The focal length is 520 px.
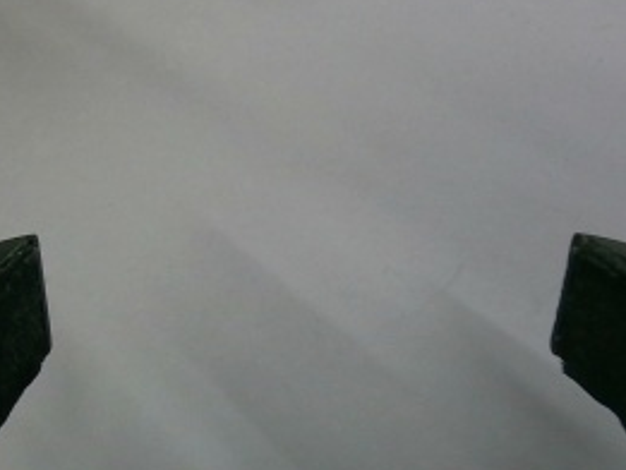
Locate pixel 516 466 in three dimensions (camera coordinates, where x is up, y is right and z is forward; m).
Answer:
(-0.047, 0.041, 0.112)

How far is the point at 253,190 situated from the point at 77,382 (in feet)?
0.219

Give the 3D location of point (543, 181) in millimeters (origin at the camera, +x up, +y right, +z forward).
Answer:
(14, 59, 142)

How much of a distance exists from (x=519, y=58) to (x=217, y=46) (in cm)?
9.4

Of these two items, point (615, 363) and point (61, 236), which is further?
point (61, 236)

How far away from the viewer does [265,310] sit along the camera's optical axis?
12.9 centimetres

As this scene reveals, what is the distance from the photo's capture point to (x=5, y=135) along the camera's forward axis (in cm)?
15.7

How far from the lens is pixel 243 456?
11.4cm

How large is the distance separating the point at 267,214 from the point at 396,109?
50 millimetres

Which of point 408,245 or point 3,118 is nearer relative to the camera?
point 408,245

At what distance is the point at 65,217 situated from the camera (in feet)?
0.468

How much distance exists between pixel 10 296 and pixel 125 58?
0.118 metres

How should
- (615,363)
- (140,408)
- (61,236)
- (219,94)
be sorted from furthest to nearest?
(219,94) → (61,236) → (140,408) → (615,363)

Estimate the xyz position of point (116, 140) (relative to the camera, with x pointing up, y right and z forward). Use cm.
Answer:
(2.9, -6.1, 15.4)

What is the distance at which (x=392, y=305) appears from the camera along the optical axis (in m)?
0.128

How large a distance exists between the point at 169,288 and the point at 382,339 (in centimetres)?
5.4

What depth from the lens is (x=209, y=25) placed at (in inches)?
6.88

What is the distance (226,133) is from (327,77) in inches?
1.43

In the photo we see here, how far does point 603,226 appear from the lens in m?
0.136

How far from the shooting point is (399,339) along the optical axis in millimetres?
125

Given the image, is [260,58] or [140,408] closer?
[140,408]

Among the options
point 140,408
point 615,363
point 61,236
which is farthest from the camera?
point 61,236

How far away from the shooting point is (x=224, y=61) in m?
0.167
